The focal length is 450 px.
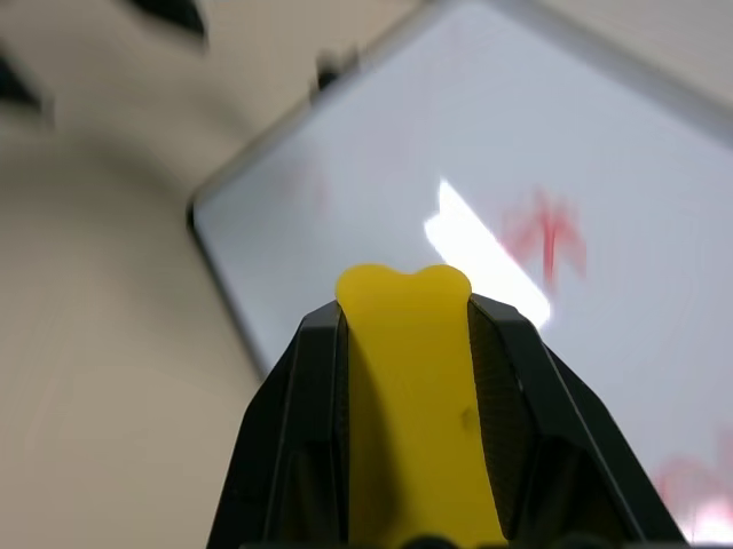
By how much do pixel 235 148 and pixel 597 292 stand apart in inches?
7.84

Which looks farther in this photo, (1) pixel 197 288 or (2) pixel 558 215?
(1) pixel 197 288

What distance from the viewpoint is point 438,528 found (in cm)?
8.0

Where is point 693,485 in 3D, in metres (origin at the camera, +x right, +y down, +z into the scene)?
(0.099, 0.063, 0.133)

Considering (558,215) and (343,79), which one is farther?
(343,79)

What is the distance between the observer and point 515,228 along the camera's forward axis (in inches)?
6.98

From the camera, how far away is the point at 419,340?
0.09m

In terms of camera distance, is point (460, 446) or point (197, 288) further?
point (197, 288)

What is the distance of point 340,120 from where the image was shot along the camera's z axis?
22.6cm

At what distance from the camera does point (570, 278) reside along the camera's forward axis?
0.539ft

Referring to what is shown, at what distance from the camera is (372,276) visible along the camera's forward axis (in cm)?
9.9

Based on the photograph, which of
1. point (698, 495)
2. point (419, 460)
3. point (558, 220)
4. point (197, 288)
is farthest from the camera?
point (197, 288)

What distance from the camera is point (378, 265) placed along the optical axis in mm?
100

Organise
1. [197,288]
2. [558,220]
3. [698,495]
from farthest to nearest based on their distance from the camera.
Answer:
[197,288] > [558,220] > [698,495]

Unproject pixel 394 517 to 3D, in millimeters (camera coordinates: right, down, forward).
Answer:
(6, 45, 83)

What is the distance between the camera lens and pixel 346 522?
0.229 feet

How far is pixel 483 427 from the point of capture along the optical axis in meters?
0.09

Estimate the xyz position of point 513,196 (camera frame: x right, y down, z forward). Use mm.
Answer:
(62, -32, 182)

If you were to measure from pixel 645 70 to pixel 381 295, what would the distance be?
16.8 centimetres

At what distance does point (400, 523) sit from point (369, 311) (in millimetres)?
40

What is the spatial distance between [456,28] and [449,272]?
0.17m

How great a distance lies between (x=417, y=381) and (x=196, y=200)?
0.19m
